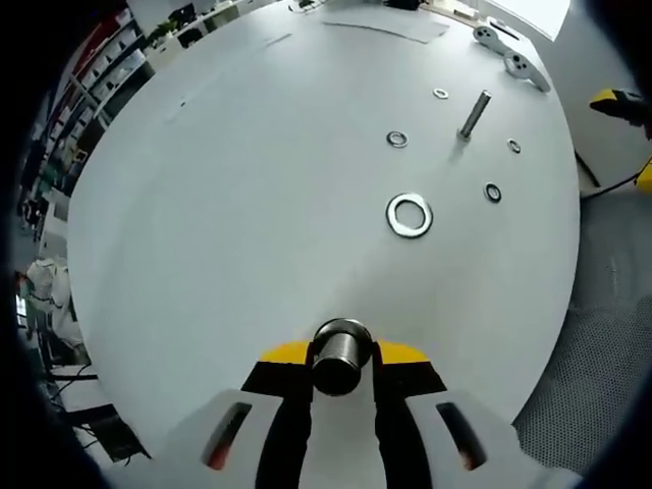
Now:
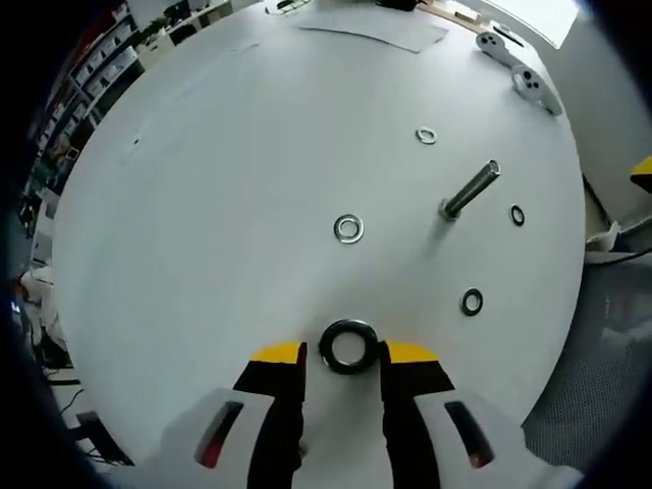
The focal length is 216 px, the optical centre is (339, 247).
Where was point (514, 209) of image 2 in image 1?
[512, 142]
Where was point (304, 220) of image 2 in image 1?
[363, 135]
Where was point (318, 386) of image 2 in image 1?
[384, 256]
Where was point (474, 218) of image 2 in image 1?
[482, 144]
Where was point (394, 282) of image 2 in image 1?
[434, 174]
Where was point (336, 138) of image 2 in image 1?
[378, 93]
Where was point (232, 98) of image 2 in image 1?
[285, 68]
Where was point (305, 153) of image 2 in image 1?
[356, 100]
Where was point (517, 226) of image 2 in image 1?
[515, 154]
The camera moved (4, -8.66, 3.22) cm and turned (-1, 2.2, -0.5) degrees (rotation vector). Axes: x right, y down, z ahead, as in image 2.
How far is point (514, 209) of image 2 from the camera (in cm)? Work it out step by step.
Match in image 1: (512, 142)
Lens distortion: too large to triangulate
Depth ≈ 14.3 cm
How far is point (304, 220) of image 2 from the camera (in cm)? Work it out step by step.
Match in image 1: (363, 135)
Lens distortion: too large to triangulate
Depth ≈ 14.4 cm
